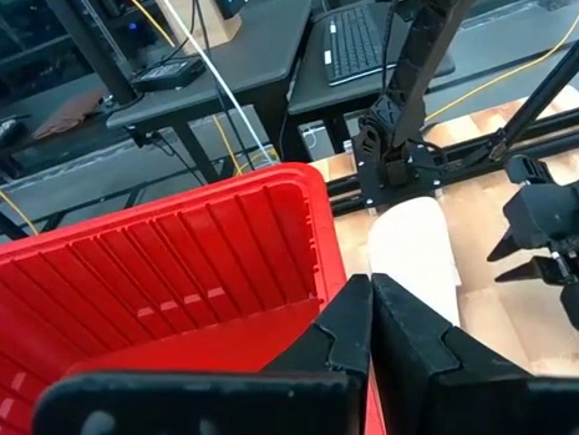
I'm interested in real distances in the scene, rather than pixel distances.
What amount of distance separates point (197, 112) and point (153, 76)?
0.179 m

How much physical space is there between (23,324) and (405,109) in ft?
1.793

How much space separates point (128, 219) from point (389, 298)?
42.1cm

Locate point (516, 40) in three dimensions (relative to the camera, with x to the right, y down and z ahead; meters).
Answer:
(1.671, -1.307, 2.804)

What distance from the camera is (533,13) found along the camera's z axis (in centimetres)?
300.9

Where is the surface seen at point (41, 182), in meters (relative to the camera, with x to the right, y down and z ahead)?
(-2.239, -0.315, 3.909)

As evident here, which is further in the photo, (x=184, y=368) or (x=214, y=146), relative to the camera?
(x=214, y=146)

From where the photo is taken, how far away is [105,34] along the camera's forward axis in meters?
3.296

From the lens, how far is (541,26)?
2806 millimetres

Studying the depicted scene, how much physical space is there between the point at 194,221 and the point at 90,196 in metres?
3.210

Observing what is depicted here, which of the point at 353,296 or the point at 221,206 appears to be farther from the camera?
the point at 221,206

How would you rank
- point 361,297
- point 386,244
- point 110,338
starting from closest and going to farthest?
point 361,297
point 386,244
point 110,338

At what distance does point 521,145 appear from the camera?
0.607 metres

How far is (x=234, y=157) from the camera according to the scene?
273.5cm

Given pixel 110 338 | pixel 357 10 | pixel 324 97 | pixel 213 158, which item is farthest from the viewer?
pixel 213 158

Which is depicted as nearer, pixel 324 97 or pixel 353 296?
pixel 353 296

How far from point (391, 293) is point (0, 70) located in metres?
4.591

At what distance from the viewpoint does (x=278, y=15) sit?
120.7cm

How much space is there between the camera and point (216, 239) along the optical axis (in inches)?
18.77

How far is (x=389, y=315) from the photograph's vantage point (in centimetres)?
7.8

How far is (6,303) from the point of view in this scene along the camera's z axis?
0.508 m

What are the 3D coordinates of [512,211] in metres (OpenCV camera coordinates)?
(0.204, -0.006, 0.348)

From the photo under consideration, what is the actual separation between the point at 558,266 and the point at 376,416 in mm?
241
